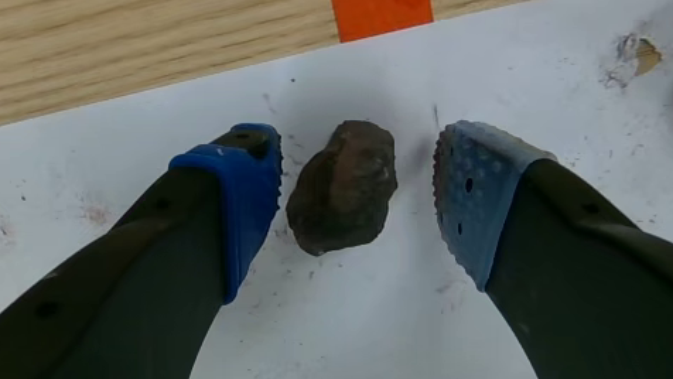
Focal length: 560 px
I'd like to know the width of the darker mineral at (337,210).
About 0.021m.
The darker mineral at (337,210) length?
About 0.031m.
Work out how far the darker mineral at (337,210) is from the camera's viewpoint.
About 0.116m.
